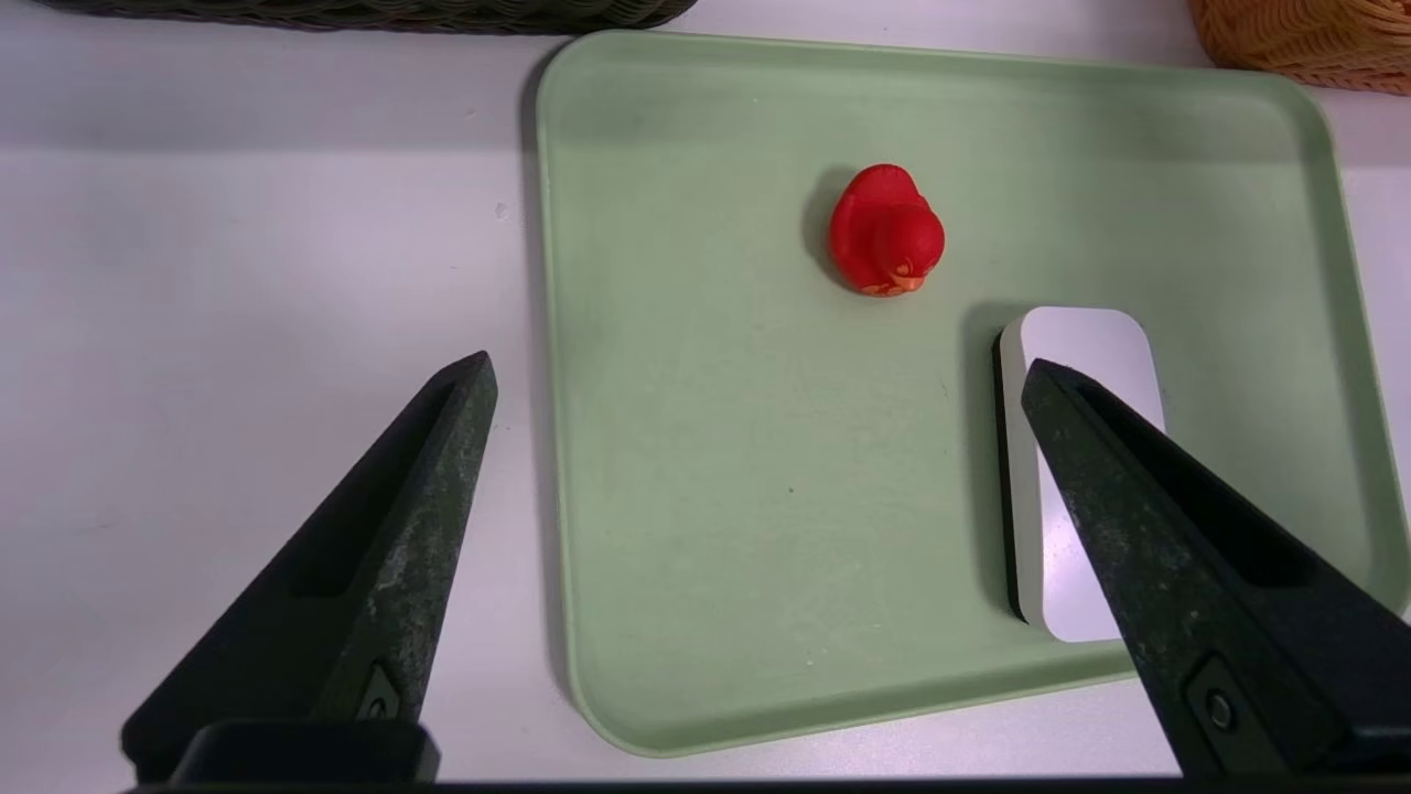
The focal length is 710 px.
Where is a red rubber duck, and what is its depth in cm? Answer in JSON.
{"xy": [884, 227], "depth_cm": 26.1}
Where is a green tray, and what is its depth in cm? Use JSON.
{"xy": [786, 608], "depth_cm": 26.8}
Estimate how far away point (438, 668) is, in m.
0.240
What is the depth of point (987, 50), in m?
0.325
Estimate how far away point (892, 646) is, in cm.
27.5
